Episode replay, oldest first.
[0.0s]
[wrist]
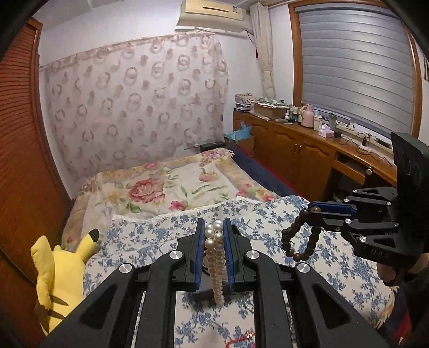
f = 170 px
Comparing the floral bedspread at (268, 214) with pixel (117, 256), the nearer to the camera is pixel (117, 256).
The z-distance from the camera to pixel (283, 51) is 145.0 centimeters.
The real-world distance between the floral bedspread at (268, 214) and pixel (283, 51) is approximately 215.3 centimeters.
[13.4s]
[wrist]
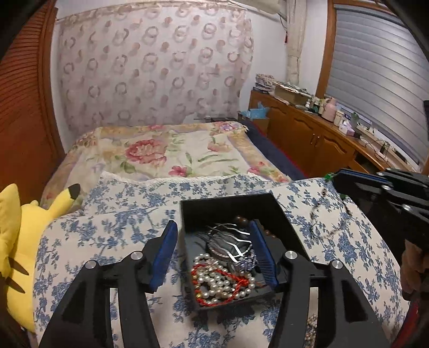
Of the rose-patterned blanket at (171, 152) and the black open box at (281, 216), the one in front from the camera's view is the black open box.
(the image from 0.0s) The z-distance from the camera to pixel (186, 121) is 198.8 centimeters.
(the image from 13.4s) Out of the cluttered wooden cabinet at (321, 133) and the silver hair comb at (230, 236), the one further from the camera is the cluttered wooden cabinet.
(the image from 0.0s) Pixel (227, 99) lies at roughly 209.4 centimeters from the camera.
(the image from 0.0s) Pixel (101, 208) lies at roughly 84.6 centimeters from the camera.
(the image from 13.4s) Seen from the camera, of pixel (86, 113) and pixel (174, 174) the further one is pixel (86, 113).
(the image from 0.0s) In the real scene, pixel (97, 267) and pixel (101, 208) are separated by 69.0 centimeters, point to point.
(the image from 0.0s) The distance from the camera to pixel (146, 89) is 156.7 centimeters.
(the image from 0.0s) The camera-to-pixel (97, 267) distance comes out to 29.2 centimeters.
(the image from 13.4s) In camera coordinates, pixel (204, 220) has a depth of 22.1 centimeters.
